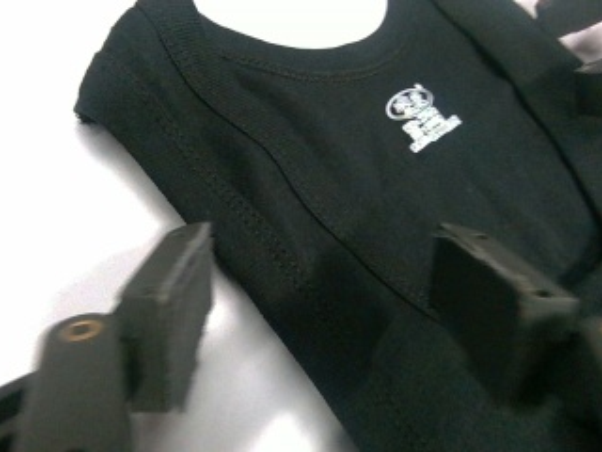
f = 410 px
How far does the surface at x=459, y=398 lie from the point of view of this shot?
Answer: approx. 11.7 centimetres
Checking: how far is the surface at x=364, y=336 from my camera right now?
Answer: approx. 11.5 centimetres
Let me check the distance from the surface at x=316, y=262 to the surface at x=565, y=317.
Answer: approx. 6.5 centimetres
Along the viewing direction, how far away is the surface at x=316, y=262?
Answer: approx. 11.9 centimetres
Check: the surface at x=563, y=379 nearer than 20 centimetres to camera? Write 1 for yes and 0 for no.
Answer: 1
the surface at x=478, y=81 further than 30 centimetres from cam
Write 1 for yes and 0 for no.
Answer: 0
